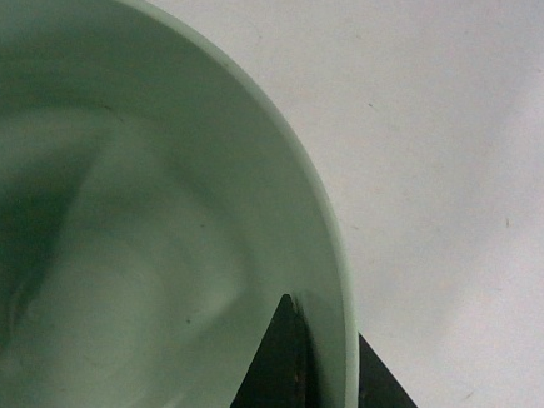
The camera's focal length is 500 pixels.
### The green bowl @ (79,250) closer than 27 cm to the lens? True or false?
true

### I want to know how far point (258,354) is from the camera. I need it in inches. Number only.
3.1

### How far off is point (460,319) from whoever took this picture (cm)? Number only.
13.3

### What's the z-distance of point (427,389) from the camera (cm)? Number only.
13.3

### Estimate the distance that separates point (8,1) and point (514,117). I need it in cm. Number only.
11.8

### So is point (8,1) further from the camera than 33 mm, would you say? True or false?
true

